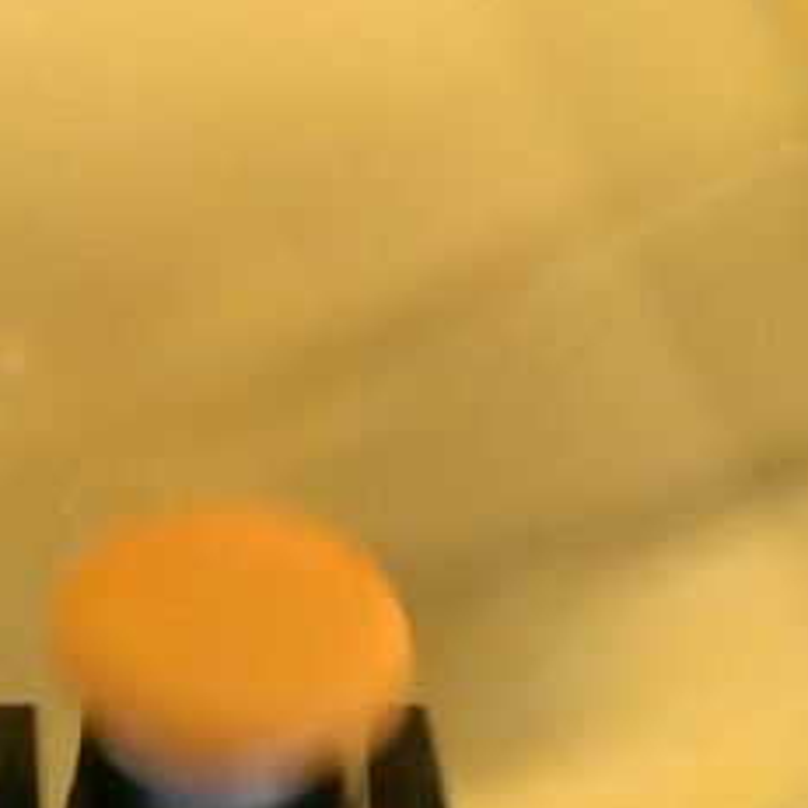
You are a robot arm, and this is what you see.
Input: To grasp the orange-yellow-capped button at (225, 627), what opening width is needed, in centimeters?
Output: Roughly 3.7 cm.
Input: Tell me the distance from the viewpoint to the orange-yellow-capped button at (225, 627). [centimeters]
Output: It's 14.0 cm away.
